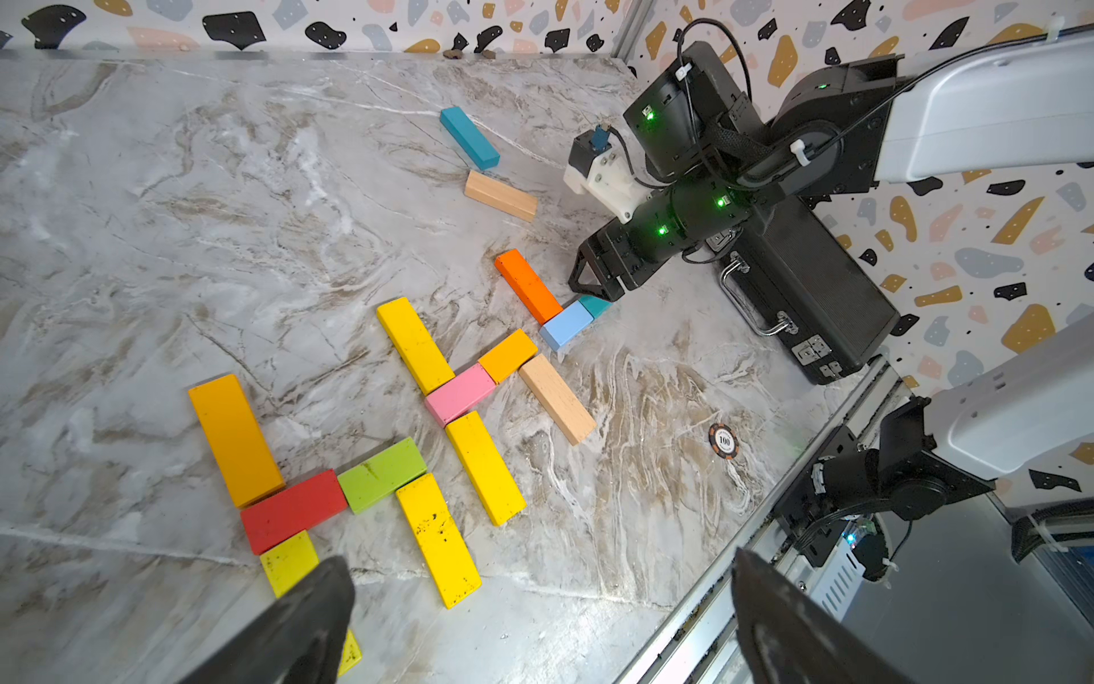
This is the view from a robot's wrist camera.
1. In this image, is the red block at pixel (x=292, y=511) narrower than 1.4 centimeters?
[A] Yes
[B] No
B
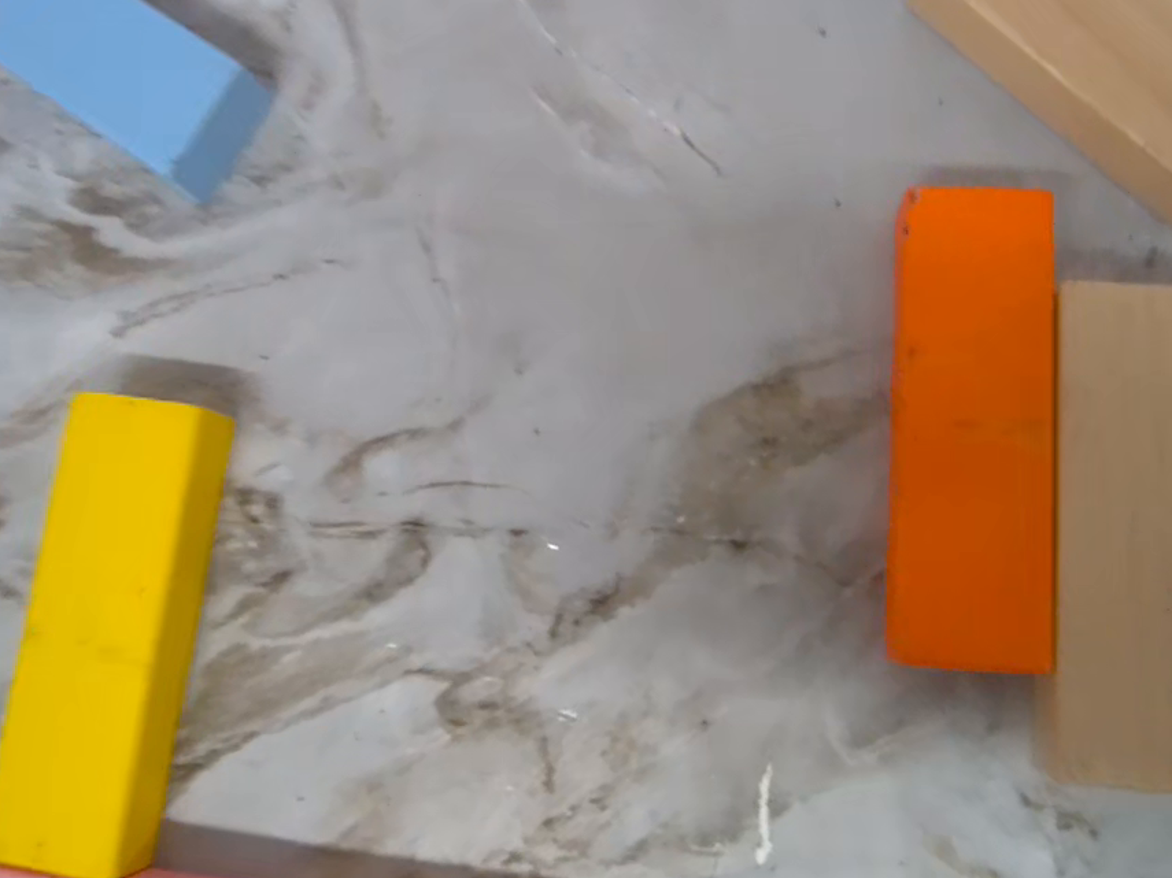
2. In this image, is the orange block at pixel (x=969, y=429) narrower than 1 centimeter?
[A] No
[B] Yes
A
